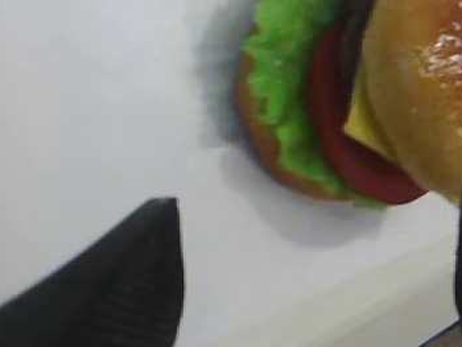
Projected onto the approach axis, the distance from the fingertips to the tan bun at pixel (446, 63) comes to 0.113m.
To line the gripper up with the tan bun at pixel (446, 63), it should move 0.046m right and 0.005m up.
